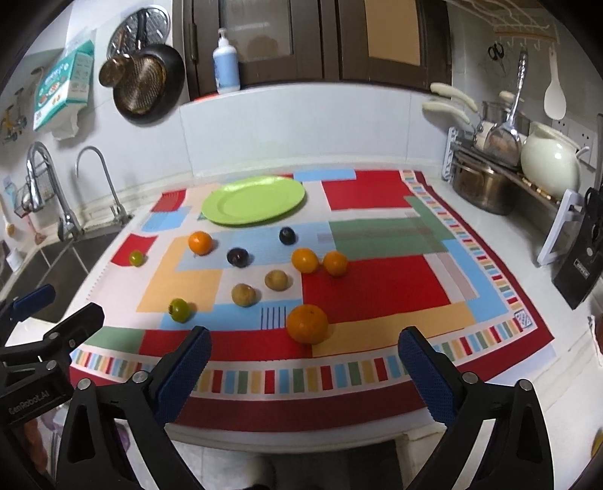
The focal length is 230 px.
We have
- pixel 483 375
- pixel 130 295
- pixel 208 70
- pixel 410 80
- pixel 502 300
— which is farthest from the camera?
pixel 410 80

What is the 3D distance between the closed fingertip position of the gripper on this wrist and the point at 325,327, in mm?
92

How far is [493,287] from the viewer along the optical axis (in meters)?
0.26

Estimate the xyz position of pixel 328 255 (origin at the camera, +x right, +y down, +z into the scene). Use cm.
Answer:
(3.0, -0.5, 29.6)

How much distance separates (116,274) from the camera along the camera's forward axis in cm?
31.7

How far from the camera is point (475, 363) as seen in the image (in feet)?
0.59

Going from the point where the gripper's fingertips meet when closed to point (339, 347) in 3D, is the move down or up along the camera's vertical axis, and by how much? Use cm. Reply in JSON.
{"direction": "down", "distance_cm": 5.2}

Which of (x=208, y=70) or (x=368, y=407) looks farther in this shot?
(x=208, y=70)

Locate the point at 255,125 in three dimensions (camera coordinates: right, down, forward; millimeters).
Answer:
(-118, -321, 483)

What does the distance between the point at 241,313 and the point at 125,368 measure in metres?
0.17

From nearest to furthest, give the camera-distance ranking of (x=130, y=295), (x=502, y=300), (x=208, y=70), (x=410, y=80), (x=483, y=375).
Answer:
1. (x=483, y=375)
2. (x=502, y=300)
3. (x=130, y=295)
4. (x=208, y=70)
5. (x=410, y=80)

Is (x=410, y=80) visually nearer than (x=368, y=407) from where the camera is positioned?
No

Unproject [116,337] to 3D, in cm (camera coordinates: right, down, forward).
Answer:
(-25.3, 10.6, 22.2)

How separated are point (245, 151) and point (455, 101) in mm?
614

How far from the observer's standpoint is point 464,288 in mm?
264

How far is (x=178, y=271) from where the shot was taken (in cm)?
31.9

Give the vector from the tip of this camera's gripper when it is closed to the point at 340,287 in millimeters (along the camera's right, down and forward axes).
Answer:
(43, -2, 153)

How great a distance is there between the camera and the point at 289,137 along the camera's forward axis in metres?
0.51

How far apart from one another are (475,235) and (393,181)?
250 mm

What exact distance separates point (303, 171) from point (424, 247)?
355 mm

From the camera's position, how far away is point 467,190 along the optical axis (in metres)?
0.45

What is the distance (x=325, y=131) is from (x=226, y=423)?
0.59 m

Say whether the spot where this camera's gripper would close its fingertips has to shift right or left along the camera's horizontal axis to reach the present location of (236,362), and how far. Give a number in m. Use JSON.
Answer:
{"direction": "left", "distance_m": 0.070}

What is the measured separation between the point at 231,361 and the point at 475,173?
59.4 cm

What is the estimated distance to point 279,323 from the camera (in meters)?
0.25

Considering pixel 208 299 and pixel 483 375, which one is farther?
pixel 208 299

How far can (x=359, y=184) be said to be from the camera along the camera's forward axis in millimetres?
521
